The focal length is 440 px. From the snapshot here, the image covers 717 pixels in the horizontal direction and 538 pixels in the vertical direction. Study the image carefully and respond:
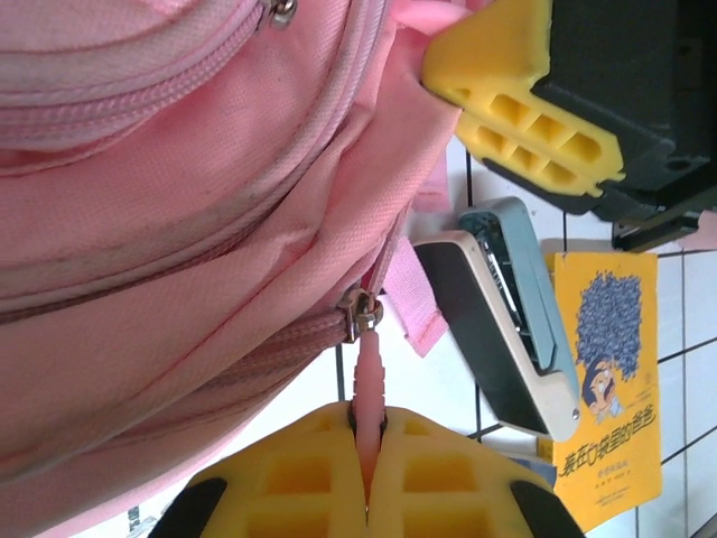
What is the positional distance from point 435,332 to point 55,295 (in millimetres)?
190

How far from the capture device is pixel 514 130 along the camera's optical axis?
0.131 m

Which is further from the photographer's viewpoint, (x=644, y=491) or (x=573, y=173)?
(x=644, y=491)

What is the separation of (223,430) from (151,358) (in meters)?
0.029

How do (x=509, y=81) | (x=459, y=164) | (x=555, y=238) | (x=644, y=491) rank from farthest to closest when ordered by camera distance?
(x=644, y=491) → (x=555, y=238) → (x=459, y=164) → (x=509, y=81)

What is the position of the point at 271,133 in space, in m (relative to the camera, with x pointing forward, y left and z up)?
(0.148, 0.028, 0.046)

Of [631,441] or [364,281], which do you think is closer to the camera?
[364,281]

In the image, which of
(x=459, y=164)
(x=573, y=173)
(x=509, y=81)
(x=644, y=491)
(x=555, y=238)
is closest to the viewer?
(x=509, y=81)

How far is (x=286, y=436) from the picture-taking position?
0.253 ft

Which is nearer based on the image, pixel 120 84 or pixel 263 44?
pixel 120 84

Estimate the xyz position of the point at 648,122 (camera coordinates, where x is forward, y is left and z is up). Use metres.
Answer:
(0.106, -0.071, 0.036)

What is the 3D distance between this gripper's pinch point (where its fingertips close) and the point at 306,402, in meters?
0.131

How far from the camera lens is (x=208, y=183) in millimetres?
140

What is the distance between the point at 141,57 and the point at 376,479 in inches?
5.18

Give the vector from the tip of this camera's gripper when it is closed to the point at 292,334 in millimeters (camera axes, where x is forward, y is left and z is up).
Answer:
(41, 21, 15)

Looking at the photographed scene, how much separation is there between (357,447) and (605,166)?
0.104 meters

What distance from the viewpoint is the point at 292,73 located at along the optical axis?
0.501ft

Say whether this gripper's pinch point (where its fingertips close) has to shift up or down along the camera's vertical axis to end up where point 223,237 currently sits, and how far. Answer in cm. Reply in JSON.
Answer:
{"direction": "up", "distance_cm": 4.5}

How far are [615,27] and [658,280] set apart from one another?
379 mm

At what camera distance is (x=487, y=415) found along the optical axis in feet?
0.949

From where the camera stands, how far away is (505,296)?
254 millimetres

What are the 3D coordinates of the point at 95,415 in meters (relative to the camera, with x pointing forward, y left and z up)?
(0.114, 0.068, -0.037)

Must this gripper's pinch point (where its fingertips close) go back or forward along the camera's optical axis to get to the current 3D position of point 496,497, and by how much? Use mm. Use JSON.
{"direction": "back", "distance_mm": 34}

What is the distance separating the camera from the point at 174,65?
0.445 feet

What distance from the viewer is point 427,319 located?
25.6 centimetres

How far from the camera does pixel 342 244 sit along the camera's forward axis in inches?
5.09

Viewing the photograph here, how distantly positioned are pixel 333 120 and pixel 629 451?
365 millimetres
